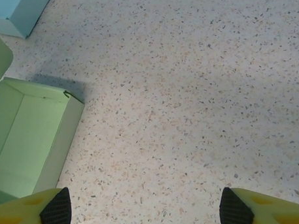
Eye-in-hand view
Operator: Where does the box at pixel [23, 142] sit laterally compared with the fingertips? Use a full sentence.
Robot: Laterally, the box at pixel [23, 142] lies away from the gripper tips by 151 mm to the left.
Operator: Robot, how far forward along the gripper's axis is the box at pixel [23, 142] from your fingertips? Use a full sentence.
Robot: The gripper's remaining advance to be level with the box at pixel [23, 142] is 198 mm.
